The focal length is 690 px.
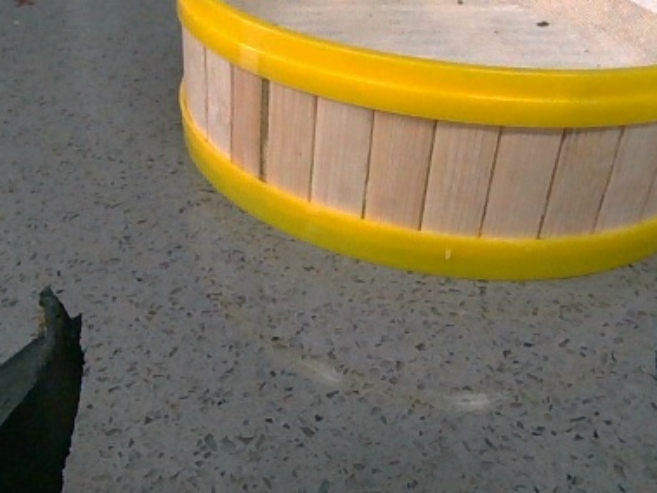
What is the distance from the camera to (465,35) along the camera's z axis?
32.4 cm

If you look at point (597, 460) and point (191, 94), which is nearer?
point (597, 460)

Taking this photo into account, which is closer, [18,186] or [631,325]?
[631,325]

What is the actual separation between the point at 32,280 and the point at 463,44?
21.4 centimetres

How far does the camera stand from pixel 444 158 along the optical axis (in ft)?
0.634

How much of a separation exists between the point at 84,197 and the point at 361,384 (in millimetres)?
124

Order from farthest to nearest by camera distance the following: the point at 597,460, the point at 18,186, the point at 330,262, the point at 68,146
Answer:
1. the point at 68,146
2. the point at 18,186
3. the point at 330,262
4. the point at 597,460

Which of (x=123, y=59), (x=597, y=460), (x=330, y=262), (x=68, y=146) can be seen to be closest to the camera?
(x=597, y=460)

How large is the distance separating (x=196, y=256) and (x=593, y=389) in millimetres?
120

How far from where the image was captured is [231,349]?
0.184 meters

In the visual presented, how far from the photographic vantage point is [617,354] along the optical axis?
0.193 m

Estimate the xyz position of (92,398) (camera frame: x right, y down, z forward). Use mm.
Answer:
(-57, 37, 168)

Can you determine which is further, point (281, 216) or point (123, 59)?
point (123, 59)

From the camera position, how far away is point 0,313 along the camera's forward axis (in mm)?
189

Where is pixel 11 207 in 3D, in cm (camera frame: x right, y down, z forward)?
(-10.9, -1.3, 23.2)

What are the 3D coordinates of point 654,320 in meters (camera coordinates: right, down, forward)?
(0.095, 0.021, 0.207)

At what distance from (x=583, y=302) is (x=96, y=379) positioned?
0.140 metres

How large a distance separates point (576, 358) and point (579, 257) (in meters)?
0.037

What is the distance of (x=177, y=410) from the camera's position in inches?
6.57

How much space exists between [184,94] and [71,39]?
0.150 meters

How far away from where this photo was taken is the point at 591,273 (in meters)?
0.222

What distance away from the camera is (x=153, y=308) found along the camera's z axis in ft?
0.642

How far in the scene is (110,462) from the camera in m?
0.154
